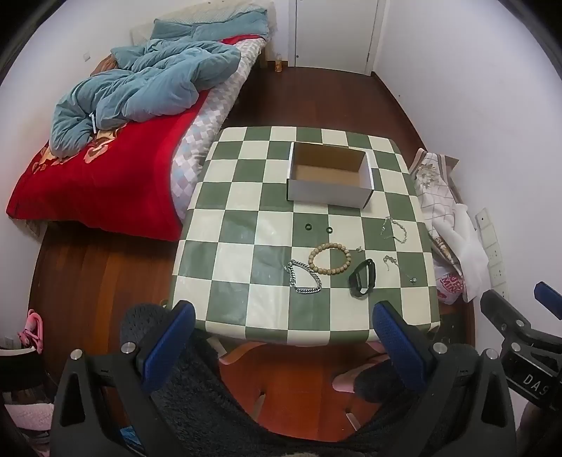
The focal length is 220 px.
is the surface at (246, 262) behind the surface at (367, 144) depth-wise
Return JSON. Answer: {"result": false}
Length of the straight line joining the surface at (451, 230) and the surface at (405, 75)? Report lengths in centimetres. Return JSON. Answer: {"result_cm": 145.6}
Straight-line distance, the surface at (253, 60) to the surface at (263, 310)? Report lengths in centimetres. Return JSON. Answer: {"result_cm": 147.5}
